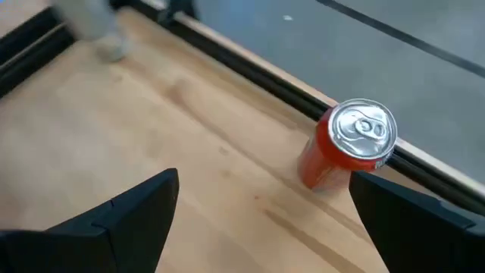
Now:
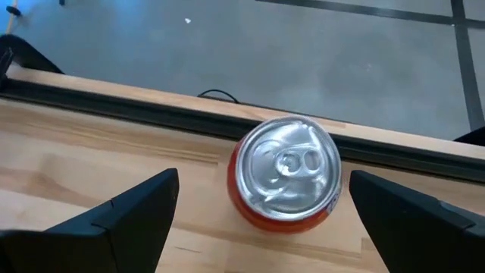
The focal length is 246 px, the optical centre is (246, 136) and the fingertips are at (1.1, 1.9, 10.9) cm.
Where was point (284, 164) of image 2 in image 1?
[361, 125]
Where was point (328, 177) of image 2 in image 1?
[386, 144]
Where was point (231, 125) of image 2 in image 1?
[315, 106]
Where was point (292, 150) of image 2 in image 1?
[368, 120]
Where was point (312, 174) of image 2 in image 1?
[377, 138]
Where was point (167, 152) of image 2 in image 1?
[263, 108]
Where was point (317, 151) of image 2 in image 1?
[383, 126]
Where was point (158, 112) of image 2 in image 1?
[266, 78]
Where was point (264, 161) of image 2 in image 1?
[349, 119]
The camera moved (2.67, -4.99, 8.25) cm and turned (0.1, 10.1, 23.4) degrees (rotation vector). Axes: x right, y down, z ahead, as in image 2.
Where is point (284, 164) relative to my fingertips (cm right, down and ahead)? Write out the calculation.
Same point in image 1: (361, 125)
Lens distortion: small
With the camera's turn undone = (361, 125) rotated by (-0.1, -10.1, -23.4) degrees = (300, 92)
Shift in y = 92 − 164 = -72 px
Pixels from centre = 92 − 136 = -44 px
Depth = (focal length × move down − pixels from centre × move ahead) / shift = (246 × (-4.99) − (-44) × 8.25) / (-72) = (-1227.54 − (-363)) / (-72) = -864.54 / (-72) = 12.0 cm
Right of the camera = (x − centre x) × depth / focal length = (284 − 246) × 12.0 / 246 = 1.9 cm
Down from the camera = (y − centre y) × depth / focal length = (164 − 136) × 12.0 / 246 = 1.4 cm
Offset = (right, down, depth) − fingertips = (1.9, 1.4, 12.0) − (1.1, 1.9, 10.9) = (0.8, -0.5, 1.1) cm
Between the fingers? maybe
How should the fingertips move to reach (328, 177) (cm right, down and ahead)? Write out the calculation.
Same point in image 1: (386, 144)
Lens distortion: small
With the camera's turn undone = (386, 144) rotated by (-0.1, -10.1, -23.4) degrees = (327, 100)
Shift in y = 100 − 177 = -77 px
Pixels from centre = 100 − 136 = -36 px
Depth = (focal length × move down − pixels from centre × move ahead) / shift = (246 × (-4.99) − (-36) × 8.25) / (-77) = (-1227.54 − (-297)) / (-77) = -930.54 / (-77) = 12.1 cm
Right of the camera = (x − centre x) × depth / focal length = (328 − 246) × 12.1 / 246 = 4.0 cm
Down from the camera = (y − centre y) × depth / focal length = (177 − 136) × 12.1 / 246 = 2.0 cm
Offset = (right, down, depth) − fingertips = (4.0, 2.0, 12.1) − (1.1, 1.9, 10.9) = (2.9, 0.1, 1.2) cm
Between the fingers? maybe
